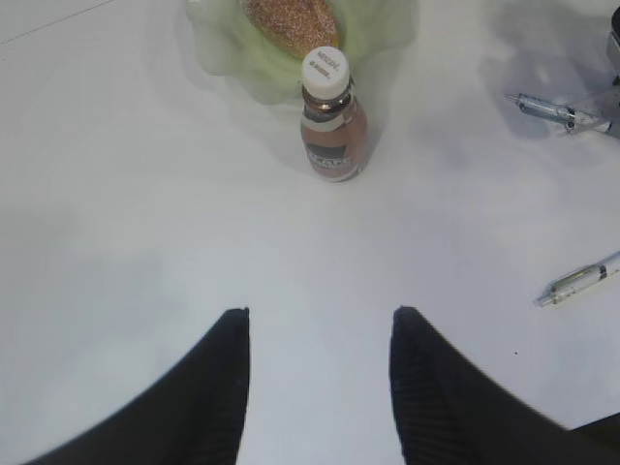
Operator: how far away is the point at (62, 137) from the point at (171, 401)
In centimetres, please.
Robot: ~51.8 cm
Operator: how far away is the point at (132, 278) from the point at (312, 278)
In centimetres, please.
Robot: ~17.8 cm
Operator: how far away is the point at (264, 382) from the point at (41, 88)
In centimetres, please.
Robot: ~40.5 cm
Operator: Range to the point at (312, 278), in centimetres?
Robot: ~44.7 cm
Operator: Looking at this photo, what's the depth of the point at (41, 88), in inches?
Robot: ~21.1 in
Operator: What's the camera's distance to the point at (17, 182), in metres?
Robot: ~0.511 m
